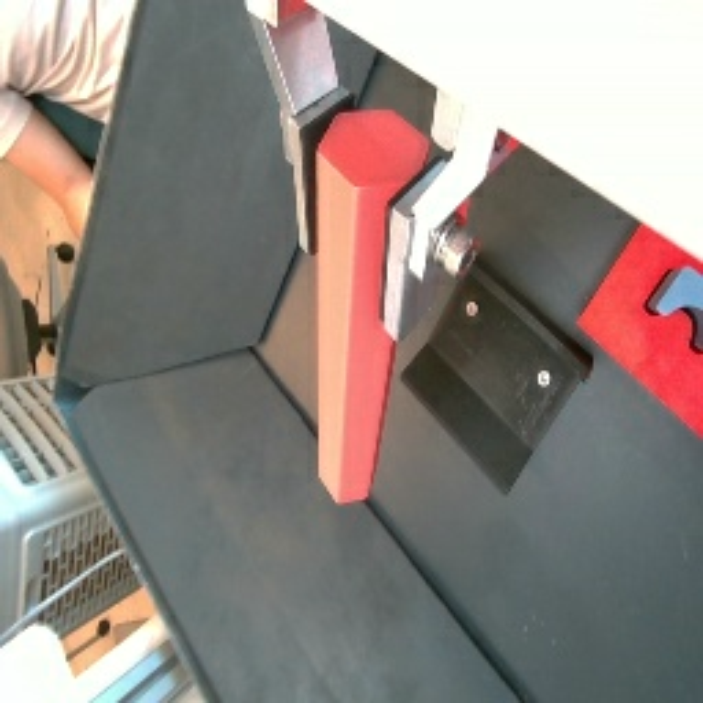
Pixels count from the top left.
Find the depth of point (171, 523). Answer in a sentence. Point (171, 523) lies at roughly 460 mm from the camera.
From where this photo was taken, how far away is point (443, 465)? Answer in a sentence. The camera is separated from point (443, 465) by 422 mm.
So how far away from us is point (523, 366) in this picture? Answer in a sentence. The depth of point (523, 366) is 370 mm.
Estimate the distance that separates point (86, 39) and point (523, 366). Answer in a sentence. The Euclidean distance from point (86, 39) to point (523, 366) measures 777 mm.
Point (86, 39) nearer to the lens than point (256, 394)? Yes or no? no
